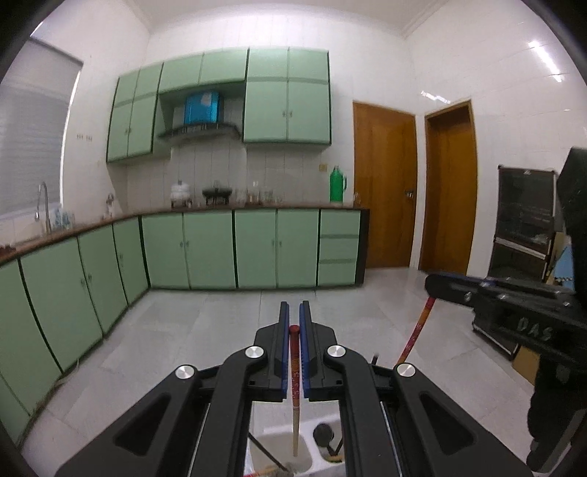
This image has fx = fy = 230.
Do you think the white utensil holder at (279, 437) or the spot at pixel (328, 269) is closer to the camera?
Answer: The closer one is the white utensil holder at (279, 437).
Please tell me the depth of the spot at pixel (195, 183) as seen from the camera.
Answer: Somewhere near 2.25 m.
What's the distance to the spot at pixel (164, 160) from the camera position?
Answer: Maybe 2.13 m.
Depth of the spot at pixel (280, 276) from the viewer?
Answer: Around 2.03 m.
